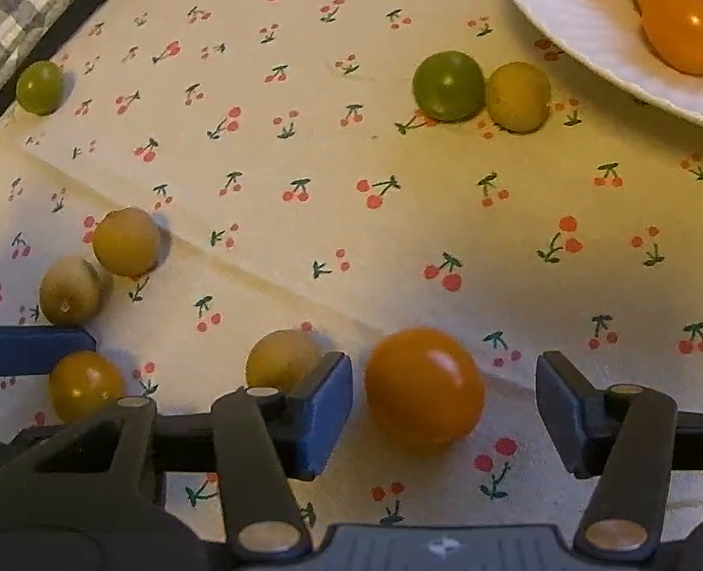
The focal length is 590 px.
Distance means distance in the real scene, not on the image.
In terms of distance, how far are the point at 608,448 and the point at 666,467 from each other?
2.3cm

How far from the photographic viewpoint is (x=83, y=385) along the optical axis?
18.4cm

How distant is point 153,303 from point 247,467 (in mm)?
159

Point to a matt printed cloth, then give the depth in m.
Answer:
(605,246), 0.184 m

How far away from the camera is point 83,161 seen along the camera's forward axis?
0.266m

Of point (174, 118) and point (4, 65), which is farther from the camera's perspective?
point (4, 65)

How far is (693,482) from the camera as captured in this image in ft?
0.474

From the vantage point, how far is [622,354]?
0.168 meters

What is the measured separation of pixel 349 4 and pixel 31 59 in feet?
0.683

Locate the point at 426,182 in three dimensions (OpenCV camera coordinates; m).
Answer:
(0.027, -0.038, 0.213)

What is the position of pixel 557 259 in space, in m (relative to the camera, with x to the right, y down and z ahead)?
(0.068, -0.008, 0.187)

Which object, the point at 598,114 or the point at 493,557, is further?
the point at 598,114

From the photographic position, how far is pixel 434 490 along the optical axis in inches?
6.61

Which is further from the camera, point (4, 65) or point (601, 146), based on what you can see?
point (4, 65)

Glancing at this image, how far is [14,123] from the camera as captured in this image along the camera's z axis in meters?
0.300

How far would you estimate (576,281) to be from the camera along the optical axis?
0.599ft

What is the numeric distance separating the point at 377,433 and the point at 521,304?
0.204 ft

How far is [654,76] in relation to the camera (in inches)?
6.61

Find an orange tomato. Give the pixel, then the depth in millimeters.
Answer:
(425,389), 139 millimeters
